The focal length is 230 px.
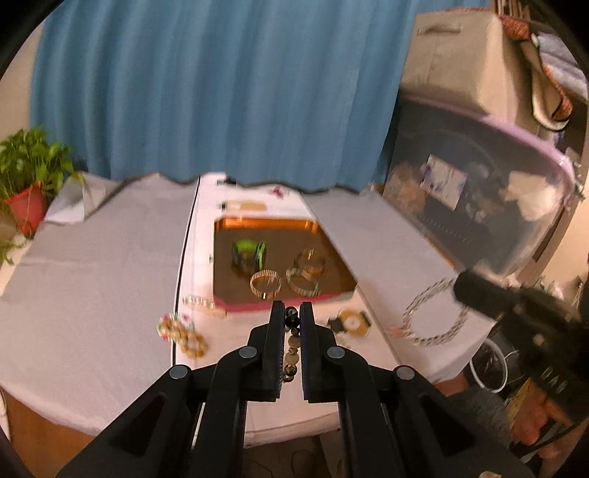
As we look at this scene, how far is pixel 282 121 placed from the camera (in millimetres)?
575

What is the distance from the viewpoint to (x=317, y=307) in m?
0.366

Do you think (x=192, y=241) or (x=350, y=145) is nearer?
(x=192, y=241)

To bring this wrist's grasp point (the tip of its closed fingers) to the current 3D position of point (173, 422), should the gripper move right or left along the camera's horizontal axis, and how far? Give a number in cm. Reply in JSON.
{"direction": "left", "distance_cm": 3.4}

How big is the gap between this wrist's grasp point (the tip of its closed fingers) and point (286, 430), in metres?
0.199

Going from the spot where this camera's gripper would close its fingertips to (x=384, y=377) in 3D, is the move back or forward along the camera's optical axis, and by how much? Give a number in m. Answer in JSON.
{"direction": "back", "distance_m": 0.062}

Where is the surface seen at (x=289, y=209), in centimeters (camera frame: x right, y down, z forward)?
(-0.8, -11.2, 62.8)

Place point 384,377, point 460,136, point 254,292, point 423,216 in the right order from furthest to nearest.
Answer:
1. point 423,216
2. point 460,136
3. point 254,292
4. point 384,377

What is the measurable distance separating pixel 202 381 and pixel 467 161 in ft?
2.246

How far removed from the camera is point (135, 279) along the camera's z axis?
33.0 cm

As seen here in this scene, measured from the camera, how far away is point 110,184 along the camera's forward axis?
49.3 cm

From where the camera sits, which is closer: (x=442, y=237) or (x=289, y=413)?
(x=289, y=413)

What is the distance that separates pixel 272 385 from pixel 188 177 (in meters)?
0.682

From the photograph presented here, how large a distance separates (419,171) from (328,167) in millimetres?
307

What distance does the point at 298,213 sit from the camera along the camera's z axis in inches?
24.21

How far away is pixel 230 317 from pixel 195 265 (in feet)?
0.438

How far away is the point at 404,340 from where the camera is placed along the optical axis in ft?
1.089

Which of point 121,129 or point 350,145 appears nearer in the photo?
point 121,129

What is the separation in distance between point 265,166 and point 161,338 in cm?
54.4

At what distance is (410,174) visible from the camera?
67.7 centimetres

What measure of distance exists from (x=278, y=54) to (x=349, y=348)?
68.8cm

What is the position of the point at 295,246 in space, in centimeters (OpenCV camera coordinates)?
(0.7, -0.5, 49.3)

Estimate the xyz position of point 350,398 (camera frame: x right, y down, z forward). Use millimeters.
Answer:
(18, 47, 58)

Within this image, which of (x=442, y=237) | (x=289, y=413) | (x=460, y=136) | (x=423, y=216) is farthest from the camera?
(x=423, y=216)

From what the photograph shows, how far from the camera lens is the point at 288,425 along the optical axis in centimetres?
20.9

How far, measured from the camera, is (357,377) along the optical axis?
6.7cm

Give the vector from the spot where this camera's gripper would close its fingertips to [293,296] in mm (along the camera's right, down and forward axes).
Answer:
(2, 44, 246)
